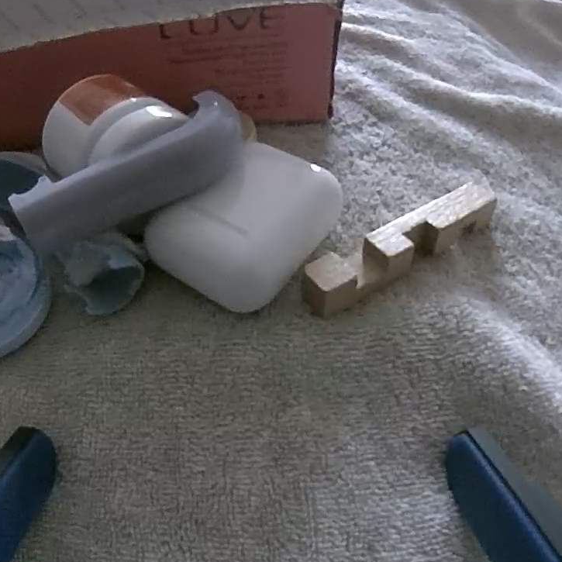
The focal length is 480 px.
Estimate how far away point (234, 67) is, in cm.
16.0
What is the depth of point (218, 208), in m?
0.127
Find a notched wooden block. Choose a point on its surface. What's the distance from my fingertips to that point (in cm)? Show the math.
Where the fingertips would meet: pixel (251, 427), depth ≈ 12.9 cm
Notched wooden block: pixel (334, 282), depth ≈ 12.2 cm
Ahead = object depth - fingertip depth = 12.2 - 12.9 = -0.7 cm
Right of the fingertips ≈ 2.1 cm
Down from the fingertips ≈ -4.0 cm
Straight-line distance = √(ahead² + right² + down²) = √((-0.7)² + 2.1² + (-4.0)²) = 4.6 cm
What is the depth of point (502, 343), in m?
0.119
